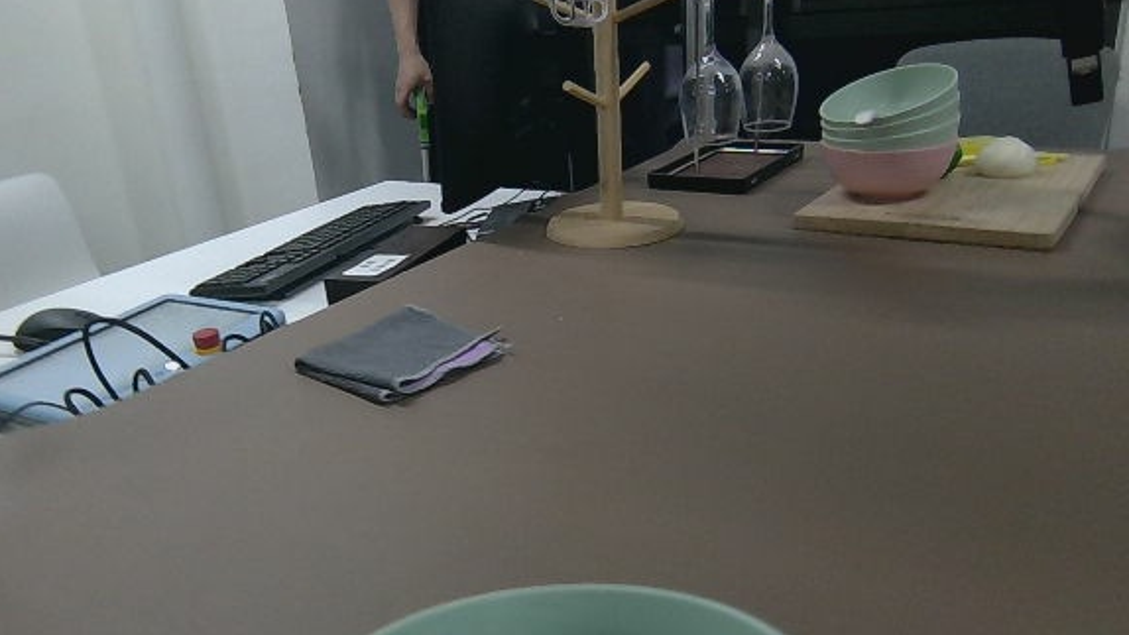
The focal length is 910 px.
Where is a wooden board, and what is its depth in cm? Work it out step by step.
Position in the image: (968, 207)
Edge pixels: (811, 229), (1083, 199)
Apparent span = √((1083 − 811)² + (229 − 199)²) = 274 px
Real span ≈ 25.8 cm
Distance from the camera = focal length × real span ÷ apparent span = 910 × 25.8 ÷ 274 = 85.7 cm
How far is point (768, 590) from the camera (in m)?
0.423
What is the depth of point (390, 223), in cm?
145.9
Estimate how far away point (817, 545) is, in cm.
45.1
